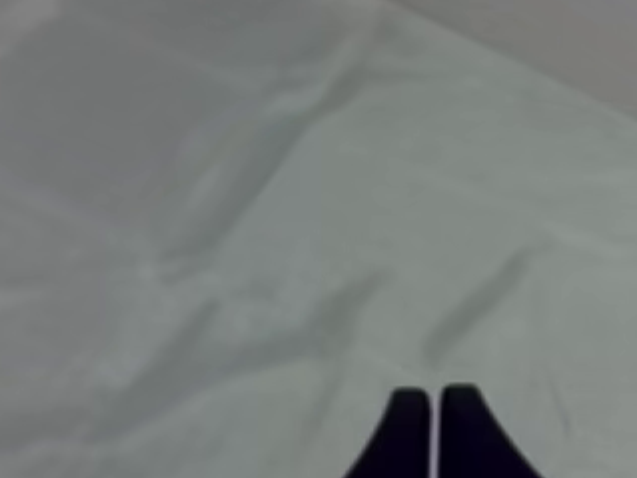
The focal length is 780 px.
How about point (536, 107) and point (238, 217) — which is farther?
point (536, 107)

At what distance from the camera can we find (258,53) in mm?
561

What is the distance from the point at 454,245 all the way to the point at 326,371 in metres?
0.132

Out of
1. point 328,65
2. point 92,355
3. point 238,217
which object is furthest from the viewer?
point 328,65

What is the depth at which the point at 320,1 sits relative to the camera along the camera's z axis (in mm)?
638

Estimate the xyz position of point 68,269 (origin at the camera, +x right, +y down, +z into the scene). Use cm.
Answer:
(-12.6, 1.5, 37.6)

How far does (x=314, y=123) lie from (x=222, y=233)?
0.127 m

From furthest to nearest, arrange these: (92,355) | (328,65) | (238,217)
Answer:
(328,65), (238,217), (92,355)

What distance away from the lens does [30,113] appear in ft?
1.501

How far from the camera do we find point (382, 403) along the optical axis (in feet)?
1.162

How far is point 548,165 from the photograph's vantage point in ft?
1.784

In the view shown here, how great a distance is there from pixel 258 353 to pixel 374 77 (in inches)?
10.96

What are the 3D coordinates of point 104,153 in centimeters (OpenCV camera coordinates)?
(-12.7, -5.0, 44.5)

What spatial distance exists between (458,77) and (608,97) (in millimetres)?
149

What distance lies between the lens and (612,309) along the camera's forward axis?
1.456ft

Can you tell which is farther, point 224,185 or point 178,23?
point 178,23

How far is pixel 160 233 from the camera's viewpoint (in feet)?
1.335

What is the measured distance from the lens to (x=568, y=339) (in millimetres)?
415

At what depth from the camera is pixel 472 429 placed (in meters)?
0.103

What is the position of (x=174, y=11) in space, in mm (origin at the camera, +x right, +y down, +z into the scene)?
(-115, -176, 580)

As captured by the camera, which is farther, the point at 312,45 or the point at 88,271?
the point at 312,45

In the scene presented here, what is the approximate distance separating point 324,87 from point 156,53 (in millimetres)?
123

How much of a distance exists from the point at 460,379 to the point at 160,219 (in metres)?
0.180
